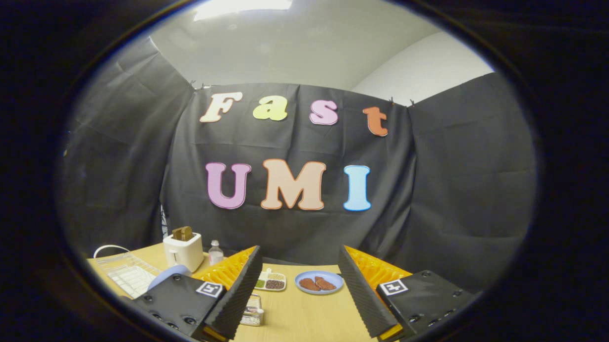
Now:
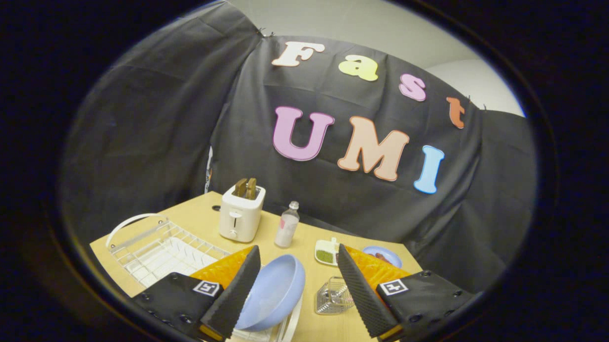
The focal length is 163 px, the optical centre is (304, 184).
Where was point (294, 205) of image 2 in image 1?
[214, 242]
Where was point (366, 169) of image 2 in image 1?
[290, 205]
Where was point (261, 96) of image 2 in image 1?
[194, 155]
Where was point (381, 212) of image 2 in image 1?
[319, 240]
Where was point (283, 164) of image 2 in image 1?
[220, 213]
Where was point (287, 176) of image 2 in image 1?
[226, 223]
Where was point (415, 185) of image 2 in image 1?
[346, 207]
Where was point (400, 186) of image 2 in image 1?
[331, 212]
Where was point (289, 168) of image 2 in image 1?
[226, 215]
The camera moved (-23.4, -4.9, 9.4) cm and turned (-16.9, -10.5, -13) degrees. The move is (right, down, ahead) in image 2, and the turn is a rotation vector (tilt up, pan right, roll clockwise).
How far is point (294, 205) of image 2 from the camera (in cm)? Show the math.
In image 1: (214, 242)
Lens distortion: too large to triangulate
Depth by eye ≈ 52.3 cm
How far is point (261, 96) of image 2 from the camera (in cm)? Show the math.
In image 1: (194, 155)
Lens distortion: too large to triangulate
Depth by eye ≈ 79.7 cm
